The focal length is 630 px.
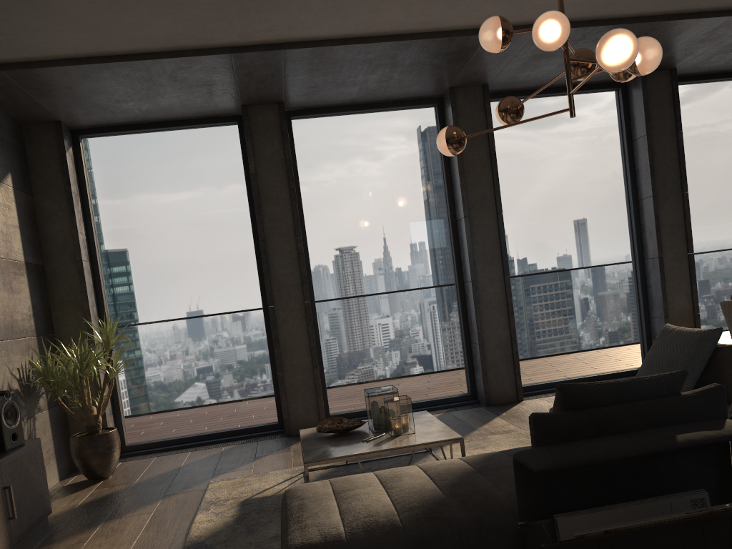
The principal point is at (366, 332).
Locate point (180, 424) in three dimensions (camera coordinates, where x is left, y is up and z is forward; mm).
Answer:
(1747, -866, 5946)

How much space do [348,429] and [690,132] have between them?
16.5ft

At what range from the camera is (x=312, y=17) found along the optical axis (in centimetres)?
416

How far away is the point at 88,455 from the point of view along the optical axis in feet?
16.1

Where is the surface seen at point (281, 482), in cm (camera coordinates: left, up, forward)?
(57, -101, 425)

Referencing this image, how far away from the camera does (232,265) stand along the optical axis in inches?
234

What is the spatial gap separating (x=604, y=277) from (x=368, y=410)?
3.52 meters

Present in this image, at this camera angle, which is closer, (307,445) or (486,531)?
(486,531)

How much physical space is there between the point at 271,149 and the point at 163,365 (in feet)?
7.32

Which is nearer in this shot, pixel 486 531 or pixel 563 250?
pixel 486 531

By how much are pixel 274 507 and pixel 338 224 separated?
3139mm

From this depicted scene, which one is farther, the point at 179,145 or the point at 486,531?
the point at 179,145

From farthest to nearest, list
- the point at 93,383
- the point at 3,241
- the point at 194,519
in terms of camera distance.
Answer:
the point at 93,383 → the point at 3,241 → the point at 194,519

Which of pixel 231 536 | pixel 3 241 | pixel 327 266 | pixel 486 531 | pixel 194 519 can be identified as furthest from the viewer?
pixel 327 266

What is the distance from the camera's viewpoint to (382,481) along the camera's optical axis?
2.81 meters

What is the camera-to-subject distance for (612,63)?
2.90 m

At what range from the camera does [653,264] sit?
631 cm

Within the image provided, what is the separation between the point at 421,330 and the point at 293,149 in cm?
212

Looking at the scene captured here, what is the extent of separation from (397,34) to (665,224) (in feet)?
11.0

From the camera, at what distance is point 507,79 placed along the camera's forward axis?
5834mm

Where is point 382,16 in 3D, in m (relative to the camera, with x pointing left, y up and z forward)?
(-0.11, 2.14, 4.27)

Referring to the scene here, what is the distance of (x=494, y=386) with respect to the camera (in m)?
6.07

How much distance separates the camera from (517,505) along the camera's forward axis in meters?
2.31
